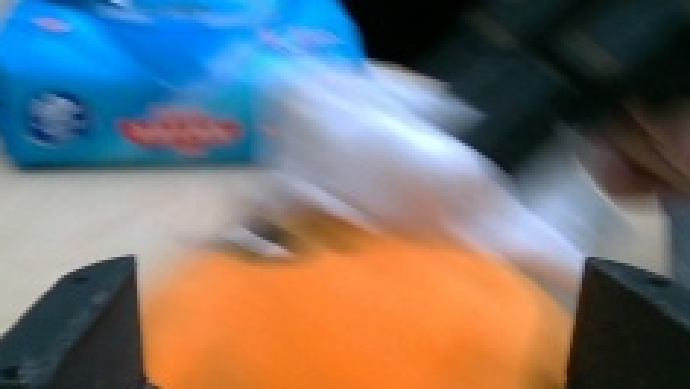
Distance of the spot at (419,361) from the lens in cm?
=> It's roughly 11.3cm from the lens.
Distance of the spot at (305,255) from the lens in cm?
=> It's roughly 12.9cm from the lens.
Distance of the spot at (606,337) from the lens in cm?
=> It's roughly 9.1cm from the lens.
